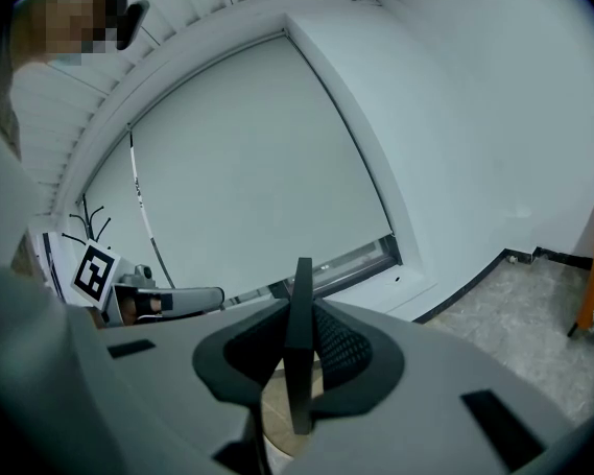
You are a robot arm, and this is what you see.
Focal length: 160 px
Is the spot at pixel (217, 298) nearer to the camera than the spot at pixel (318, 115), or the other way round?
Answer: spot at pixel (217, 298)
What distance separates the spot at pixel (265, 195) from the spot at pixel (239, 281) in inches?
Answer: 24.2
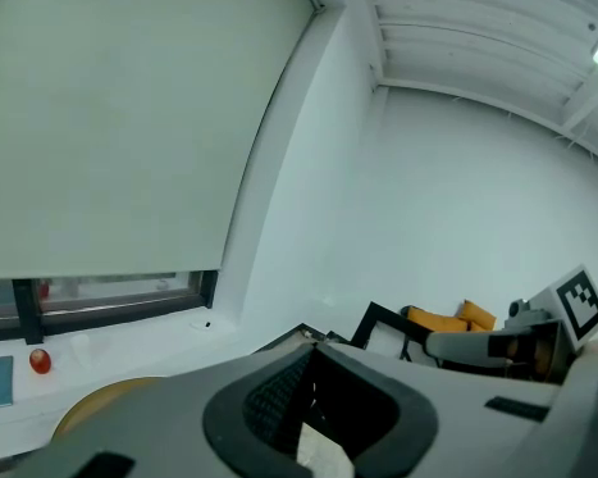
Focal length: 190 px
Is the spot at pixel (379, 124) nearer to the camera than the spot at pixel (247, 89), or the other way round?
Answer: spot at pixel (247, 89)
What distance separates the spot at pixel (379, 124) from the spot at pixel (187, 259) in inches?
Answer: 79.1
